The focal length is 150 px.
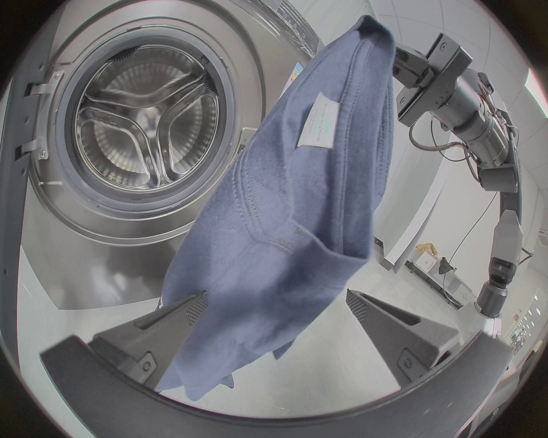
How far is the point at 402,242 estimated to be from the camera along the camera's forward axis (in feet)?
4.135

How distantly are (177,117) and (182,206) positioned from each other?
1.112 feet

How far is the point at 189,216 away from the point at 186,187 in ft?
0.227

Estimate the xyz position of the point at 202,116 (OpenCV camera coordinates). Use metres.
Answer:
(-0.259, -0.371, 0.440)

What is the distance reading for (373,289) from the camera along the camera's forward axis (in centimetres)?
90.6

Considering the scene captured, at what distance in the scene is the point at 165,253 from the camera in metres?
0.296

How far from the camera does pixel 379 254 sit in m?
1.695

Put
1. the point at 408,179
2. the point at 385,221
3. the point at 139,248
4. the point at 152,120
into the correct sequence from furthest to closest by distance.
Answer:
1. the point at 385,221
2. the point at 408,179
3. the point at 152,120
4. the point at 139,248

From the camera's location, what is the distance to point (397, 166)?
1.801m

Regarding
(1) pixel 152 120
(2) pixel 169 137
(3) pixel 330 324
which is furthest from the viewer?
(3) pixel 330 324

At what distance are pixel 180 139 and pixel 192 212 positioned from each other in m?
0.321

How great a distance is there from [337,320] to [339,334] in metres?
0.078

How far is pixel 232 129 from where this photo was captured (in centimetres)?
25.8

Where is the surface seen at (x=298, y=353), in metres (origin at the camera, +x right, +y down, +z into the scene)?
(0.082, 0.442, 0.375)

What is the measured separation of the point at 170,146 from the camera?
16.14 inches

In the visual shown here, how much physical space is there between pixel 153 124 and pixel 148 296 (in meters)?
0.515

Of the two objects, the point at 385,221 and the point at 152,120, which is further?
the point at 385,221

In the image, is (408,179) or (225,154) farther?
(408,179)

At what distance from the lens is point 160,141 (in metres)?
0.373

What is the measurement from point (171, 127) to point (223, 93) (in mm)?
305

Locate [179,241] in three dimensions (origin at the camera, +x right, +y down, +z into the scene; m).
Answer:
(-0.220, 0.053, 0.309)

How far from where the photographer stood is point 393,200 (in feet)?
6.443

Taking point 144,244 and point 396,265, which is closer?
point 144,244
